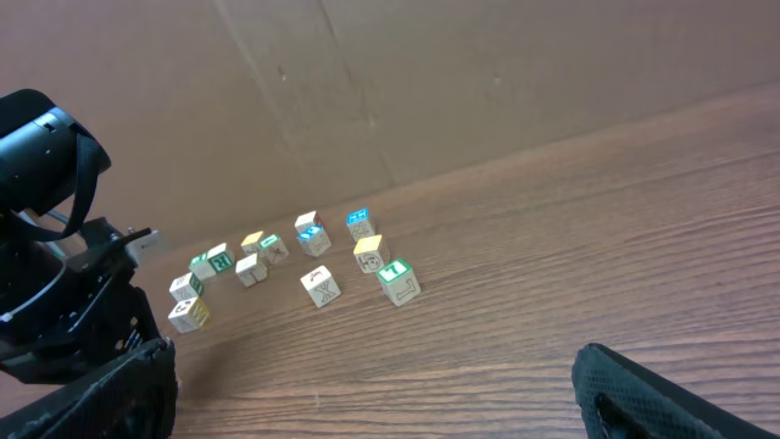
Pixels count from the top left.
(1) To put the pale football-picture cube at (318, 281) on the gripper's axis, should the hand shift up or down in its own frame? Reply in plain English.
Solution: The gripper should go down.
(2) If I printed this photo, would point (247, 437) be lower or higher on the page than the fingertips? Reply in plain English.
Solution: In the photo, point (247, 437) appears lower than the fingertips.
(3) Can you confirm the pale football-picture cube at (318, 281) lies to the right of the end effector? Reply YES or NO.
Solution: NO
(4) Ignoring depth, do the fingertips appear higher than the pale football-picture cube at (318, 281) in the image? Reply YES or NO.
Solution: NO.
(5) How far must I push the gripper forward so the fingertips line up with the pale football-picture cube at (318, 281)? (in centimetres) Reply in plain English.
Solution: Approximately 29.3 centimeters.
